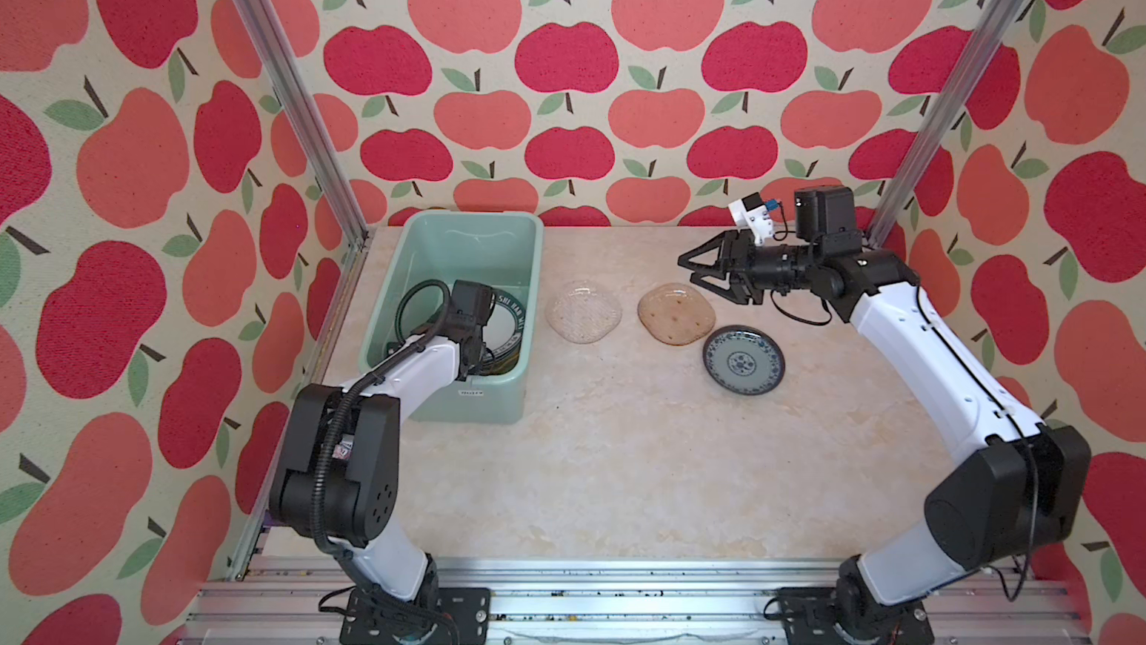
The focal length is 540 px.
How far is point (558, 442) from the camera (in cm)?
92.2
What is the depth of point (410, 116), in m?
1.049
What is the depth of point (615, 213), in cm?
124.0
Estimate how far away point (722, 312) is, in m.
1.078
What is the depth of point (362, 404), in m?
0.511
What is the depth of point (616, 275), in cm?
116.2
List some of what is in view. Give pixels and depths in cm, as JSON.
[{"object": "brown tinted glass plate", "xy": [679, 314], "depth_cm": 109.4}, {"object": "blue floral ceramic plate", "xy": [744, 359], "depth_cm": 102.2}, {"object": "clear glass plate", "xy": [583, 313], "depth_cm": 109.6}]
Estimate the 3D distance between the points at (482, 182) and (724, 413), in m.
0.681
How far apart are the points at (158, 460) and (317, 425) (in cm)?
38.8
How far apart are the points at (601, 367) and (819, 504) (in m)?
0.422
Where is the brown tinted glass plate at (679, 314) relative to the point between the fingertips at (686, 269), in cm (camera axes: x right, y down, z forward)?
4.5, 8.3, 32.4
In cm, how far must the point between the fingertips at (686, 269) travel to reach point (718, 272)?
8.4
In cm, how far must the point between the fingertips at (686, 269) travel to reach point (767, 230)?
12.1
